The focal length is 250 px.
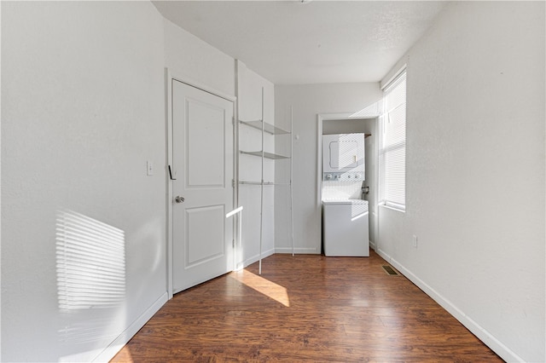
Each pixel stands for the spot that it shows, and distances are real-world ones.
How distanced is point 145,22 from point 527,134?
2.55 meters

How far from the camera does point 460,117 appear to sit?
6.06 ft

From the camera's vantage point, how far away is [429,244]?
224 cm

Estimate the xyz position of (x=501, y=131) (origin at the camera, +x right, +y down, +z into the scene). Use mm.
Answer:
(1357, -297, 1480)

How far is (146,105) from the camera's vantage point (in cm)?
188

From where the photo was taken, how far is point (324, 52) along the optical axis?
2.68 metres

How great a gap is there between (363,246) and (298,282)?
1.30 meters

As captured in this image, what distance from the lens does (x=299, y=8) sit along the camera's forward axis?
1988 millimetres

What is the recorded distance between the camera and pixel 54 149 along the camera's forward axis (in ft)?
3.79

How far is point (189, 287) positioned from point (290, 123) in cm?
246

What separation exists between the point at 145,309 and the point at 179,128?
59.1 inches

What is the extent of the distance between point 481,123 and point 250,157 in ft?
7.26

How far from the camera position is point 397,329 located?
5.73 feet

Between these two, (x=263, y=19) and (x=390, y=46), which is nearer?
(x=263, y=19)

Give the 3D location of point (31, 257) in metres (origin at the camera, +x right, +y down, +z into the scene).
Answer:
(-1.03, 0.32, 1.06)

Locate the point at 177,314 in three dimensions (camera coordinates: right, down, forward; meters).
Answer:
(-0.75, 1.04, 1.95)

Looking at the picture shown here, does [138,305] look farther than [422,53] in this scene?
No

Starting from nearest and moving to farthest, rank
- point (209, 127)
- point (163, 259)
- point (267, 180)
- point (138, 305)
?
point (138, 305) < point (163, 259) < point (209, 127) < point (267, 180)

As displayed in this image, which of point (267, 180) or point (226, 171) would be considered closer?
point (226, 171)

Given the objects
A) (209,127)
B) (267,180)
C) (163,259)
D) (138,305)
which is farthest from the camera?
(267,180)

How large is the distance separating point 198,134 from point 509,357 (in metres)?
2.74

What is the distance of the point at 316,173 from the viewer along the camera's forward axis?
3.58 meters

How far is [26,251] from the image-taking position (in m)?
1.04
